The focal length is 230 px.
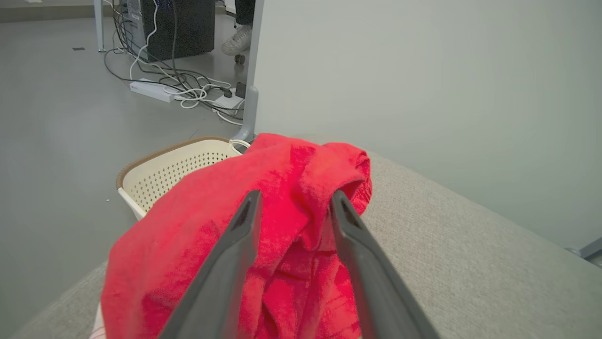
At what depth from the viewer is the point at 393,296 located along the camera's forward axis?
2.44 inches

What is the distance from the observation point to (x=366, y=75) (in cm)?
55.4

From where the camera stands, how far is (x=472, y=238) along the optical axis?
9.62 inches

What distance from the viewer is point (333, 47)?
1.830 ft

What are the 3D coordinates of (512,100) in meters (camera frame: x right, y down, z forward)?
(0.421, -0.159, 0.443)

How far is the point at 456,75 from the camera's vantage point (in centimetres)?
46.9

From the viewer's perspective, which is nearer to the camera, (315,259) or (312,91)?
(315,259)

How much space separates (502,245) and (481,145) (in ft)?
1.158

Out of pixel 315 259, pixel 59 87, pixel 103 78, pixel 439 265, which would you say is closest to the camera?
pixel 315 259

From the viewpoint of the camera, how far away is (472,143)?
0.515 m

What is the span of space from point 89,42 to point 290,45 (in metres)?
1.449

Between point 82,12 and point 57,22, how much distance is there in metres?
0.197

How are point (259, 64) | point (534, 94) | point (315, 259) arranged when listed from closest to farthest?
point (315, 259), point (534, 94), point (259, 64)

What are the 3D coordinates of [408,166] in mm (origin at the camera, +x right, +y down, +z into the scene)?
(286, -36, 615)

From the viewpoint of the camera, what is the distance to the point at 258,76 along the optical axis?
2.297ft

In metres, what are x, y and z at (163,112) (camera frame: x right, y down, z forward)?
(-0.564, -0.276, 0.933)

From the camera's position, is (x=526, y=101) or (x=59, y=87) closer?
(x=526, y=101)

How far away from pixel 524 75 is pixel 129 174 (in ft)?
2.669

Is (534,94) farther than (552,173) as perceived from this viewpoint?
No

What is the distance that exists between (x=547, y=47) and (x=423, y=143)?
0.899 feet

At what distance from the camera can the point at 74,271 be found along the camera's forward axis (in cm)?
45.8

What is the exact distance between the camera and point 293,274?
115 mm

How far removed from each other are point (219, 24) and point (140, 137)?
1934 millimetres
